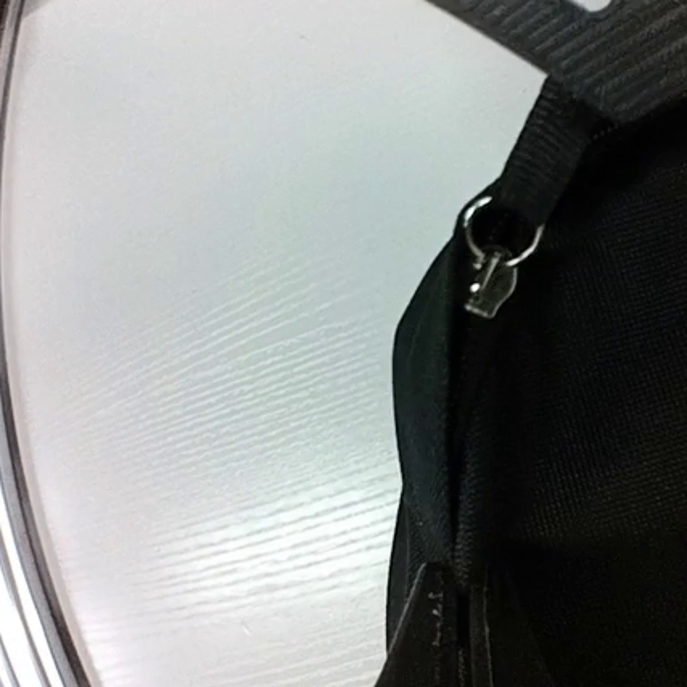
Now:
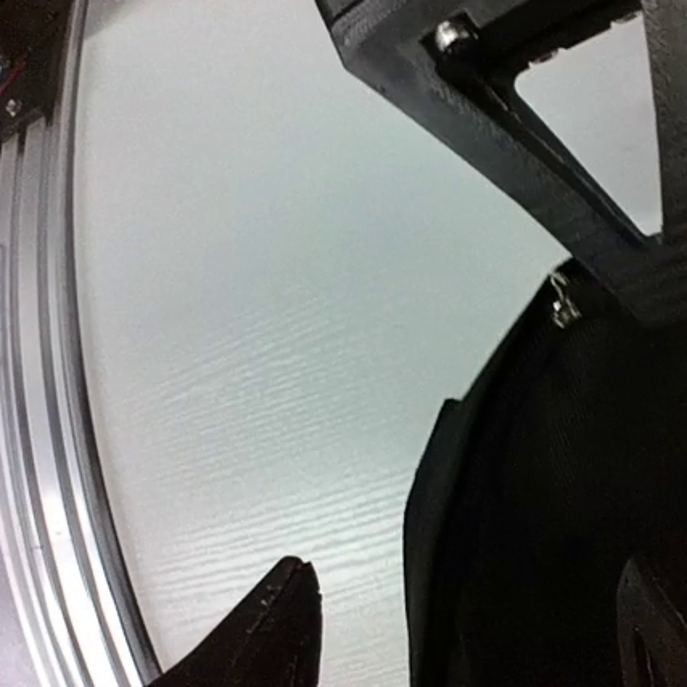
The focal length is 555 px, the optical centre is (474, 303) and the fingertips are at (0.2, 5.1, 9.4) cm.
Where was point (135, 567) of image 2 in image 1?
[67, 602]
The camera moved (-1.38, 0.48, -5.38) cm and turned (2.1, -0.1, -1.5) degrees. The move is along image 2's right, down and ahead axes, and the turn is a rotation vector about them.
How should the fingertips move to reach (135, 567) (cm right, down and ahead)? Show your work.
In image 1: (67, 602)
Lens distortion: too large to triangulate
Estimated depth ≈ 23.9 cm
Right of the camera ≈ -18.3 cm
Down from the camera ≈ 14.3 cm
Offset = (right, down, depth) - fingertips = (-18.3, 14.3, 23.9) - (0.2, 5.1, 9.4) = (-18.5, 9.2, 14.5) cm
Between the fingers? no
